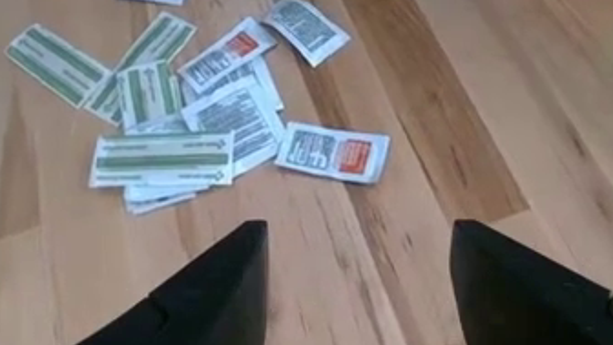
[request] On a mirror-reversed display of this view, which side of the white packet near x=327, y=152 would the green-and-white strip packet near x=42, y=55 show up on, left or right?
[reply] Right
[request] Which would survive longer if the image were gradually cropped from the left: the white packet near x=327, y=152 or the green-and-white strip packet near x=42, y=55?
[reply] The white packet
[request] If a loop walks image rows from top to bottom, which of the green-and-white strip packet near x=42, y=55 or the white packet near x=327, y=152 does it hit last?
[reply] The white packet
